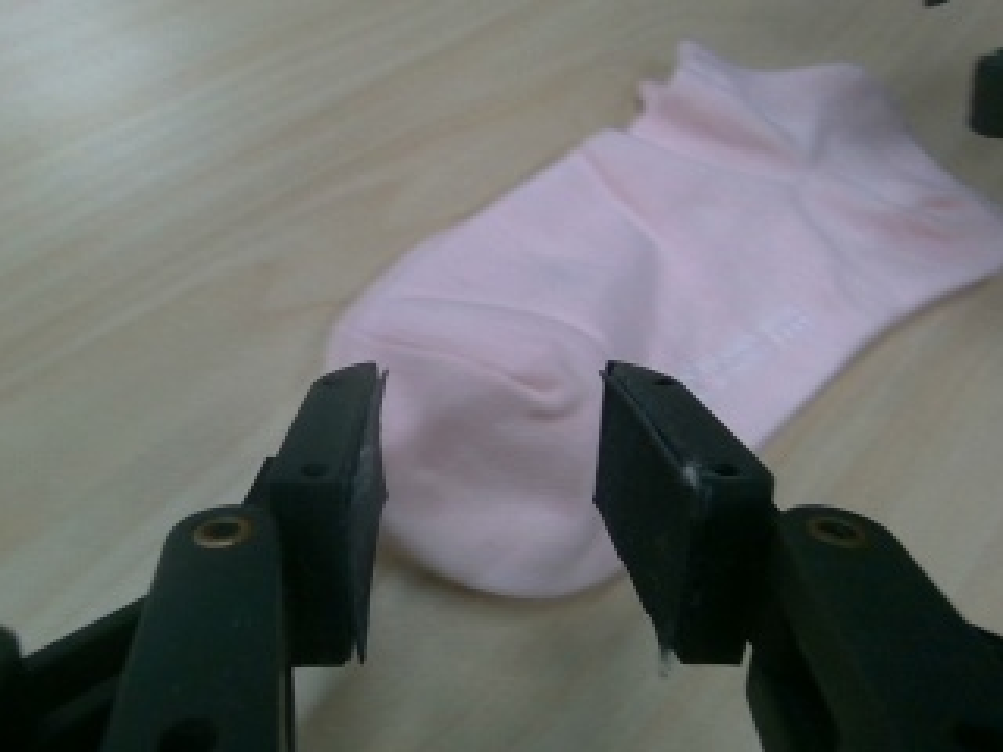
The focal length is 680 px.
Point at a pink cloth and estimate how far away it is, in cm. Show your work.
Location: (741, 227)
Edge pixels: (538, 176), (750, 443)
Size in pixels = √((750 - 538)² + (443 - 176)²) = 341 px
True size ≈ 8.0 cm
Distance from the camera = focal length × true size / size in pixels = 680 × 8.0 / 341 = 16.0 cm
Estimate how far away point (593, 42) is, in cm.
20.9
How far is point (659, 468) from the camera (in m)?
0.077
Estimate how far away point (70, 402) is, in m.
0.134
